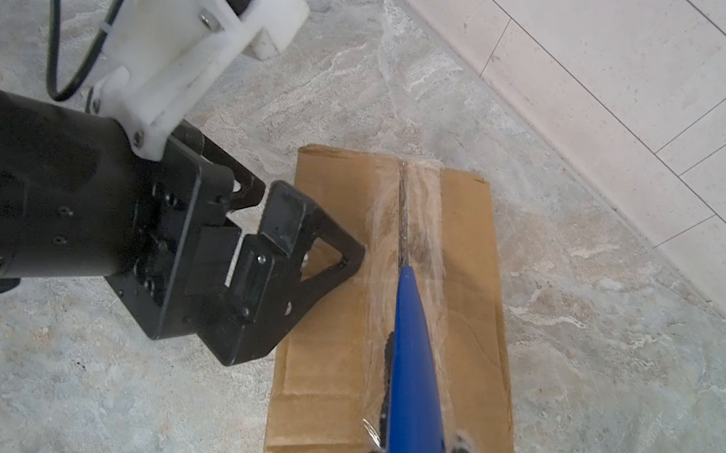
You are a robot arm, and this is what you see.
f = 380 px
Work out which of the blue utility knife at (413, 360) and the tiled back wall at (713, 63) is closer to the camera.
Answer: The blue utility knife sits closer.
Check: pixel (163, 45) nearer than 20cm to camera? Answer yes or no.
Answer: yes
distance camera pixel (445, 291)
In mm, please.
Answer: Pixel (445, 291) sits about 216mm away.
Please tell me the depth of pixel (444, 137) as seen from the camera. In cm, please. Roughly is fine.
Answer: I'd estimate 48cm.
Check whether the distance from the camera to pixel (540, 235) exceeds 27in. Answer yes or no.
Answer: no
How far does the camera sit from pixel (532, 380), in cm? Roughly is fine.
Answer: Somewhere near 37cm.
